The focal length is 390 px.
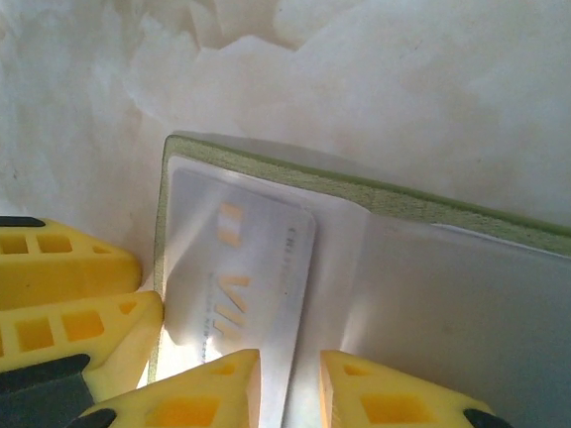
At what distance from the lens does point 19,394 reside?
86mm

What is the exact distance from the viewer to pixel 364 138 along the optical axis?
9.2 cm

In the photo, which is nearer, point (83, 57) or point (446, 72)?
point (446, 72)

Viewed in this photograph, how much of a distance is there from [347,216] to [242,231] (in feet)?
0.105

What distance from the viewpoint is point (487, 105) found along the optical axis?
0.077m

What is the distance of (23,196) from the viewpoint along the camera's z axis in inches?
7.61

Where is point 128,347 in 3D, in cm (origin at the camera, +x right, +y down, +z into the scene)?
(-4.6, 3.9, 11.2)

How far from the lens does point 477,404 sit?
64 millimetres

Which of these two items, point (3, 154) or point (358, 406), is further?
point (3, 154)

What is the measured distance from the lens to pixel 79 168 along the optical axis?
0.530 ft

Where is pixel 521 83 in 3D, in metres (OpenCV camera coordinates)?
(0.045, -0.025, 0.073)

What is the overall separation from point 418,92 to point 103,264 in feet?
0.374

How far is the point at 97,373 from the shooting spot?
9.8cm

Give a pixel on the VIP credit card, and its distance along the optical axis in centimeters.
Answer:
(235,267), 11.4 centimeters

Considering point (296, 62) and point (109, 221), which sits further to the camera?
point (109, 221)

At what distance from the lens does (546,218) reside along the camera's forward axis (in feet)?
0.240

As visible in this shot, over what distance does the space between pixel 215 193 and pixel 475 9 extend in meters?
0.079

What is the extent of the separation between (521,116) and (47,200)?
18.9 cm
